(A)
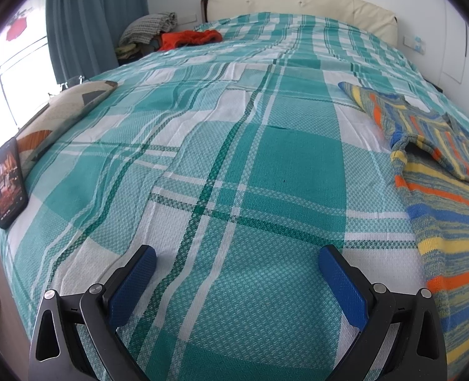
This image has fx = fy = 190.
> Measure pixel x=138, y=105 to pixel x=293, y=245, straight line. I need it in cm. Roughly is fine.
27 cm
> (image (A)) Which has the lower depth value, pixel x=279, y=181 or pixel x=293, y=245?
pixel x=293, y=245
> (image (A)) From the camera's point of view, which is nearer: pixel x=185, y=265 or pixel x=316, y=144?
pixel x=185, y=265
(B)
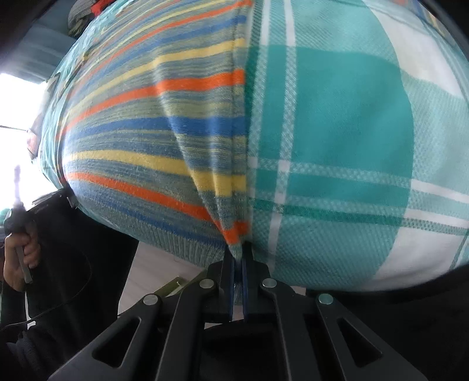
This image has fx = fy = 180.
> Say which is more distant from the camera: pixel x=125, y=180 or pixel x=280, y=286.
pixel x=125, y=180
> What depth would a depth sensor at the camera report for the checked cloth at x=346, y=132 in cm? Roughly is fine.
8 cm
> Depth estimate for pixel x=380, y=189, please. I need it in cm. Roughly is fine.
7 cm
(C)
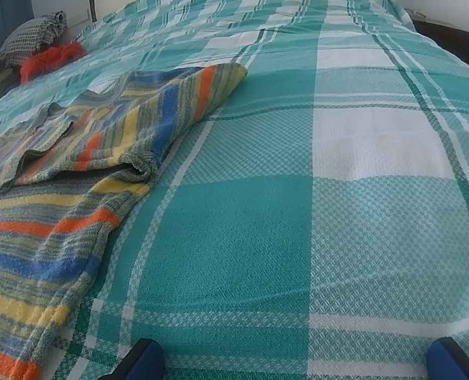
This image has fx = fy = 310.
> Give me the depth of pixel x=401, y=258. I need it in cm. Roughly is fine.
10 cm
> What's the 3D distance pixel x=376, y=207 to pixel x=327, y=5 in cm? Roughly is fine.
117 cm
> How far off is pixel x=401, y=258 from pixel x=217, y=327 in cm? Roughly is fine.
7 cm
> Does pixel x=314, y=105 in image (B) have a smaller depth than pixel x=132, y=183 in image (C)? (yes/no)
yes
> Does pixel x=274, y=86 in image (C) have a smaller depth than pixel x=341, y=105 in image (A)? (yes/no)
no
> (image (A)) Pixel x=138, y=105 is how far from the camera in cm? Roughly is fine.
24 cm
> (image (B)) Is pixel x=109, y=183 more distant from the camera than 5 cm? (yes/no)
yes
